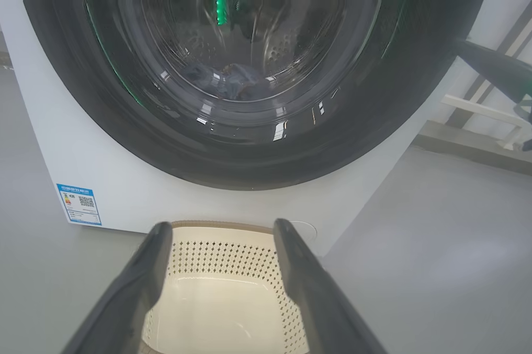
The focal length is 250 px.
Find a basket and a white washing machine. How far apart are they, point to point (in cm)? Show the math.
Basket: pixel (224, 329), depth ≈ 43.9 cm
White washing machine: pixel (226, 110), depth ≈ 35.5 cm
Offset across the image ≈ 35.8 cm
Depth offset = 43.9 − 35.5 = 8.4 cm
Distance = √(offset across the image² + depth offset²) = √(35.8² + 8.4²) = 36.8 cm
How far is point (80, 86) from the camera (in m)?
0.286
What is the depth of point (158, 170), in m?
0.410
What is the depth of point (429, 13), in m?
0.233
